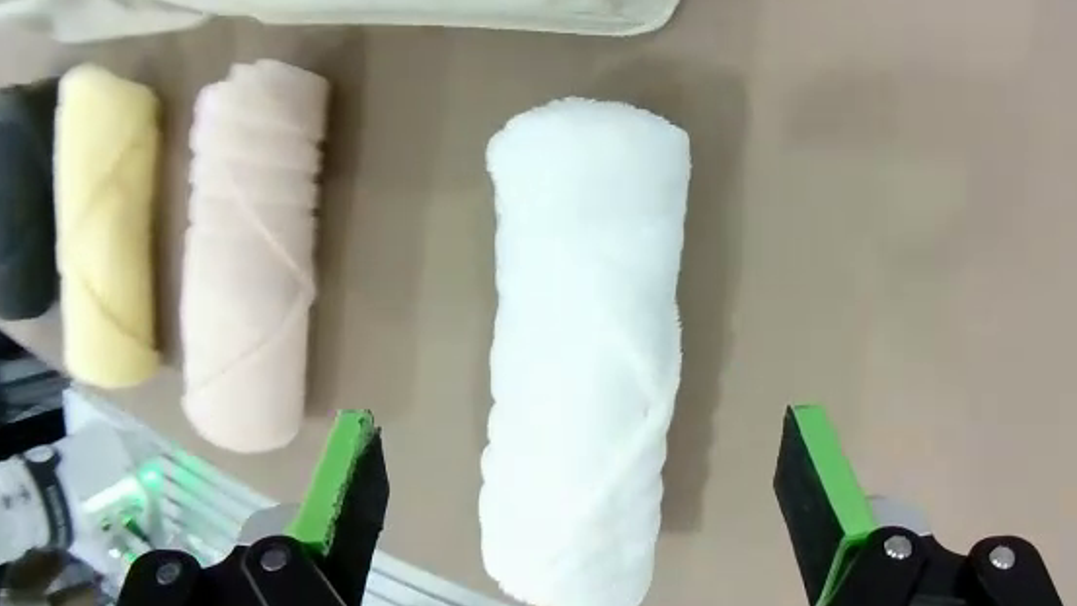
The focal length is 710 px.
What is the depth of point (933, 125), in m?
0.276
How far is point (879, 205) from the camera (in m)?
0.288
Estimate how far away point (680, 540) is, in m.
0.334
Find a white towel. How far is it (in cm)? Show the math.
Position in the image: (583, 355)
Edge pixels: (489, 358), (680, 362)
Apparent span = √((680 − 489)² + (362 − 358)²) = 191 px
Real span ≈ 7.7 cm
Distance = focal length × real span / apparent span = 710 × 7.7 / 191 = 28.6 cm
